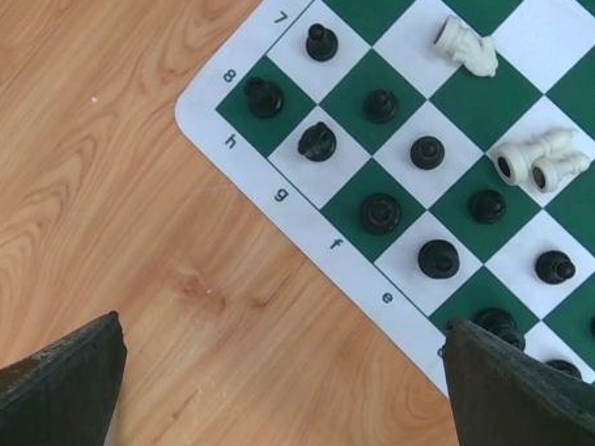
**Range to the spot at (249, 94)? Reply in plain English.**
Estimated at 0.278 metres.

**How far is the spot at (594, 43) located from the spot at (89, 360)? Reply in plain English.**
About 0.253 metres apart.

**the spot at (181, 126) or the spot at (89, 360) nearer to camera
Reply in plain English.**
The closer one is the spot at (89, 360).

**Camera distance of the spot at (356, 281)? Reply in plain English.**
The spot at (356, 281) sits about 0.279 metres away.

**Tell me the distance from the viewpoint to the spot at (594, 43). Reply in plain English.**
Roughly 0.261 metres from the viewpoint.

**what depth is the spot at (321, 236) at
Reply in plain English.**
I'd say 0.282 metres.

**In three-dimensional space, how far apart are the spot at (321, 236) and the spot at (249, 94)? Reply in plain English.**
My estimate is 0.077 metres.

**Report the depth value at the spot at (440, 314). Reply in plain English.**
Maybe 0.272 metres.

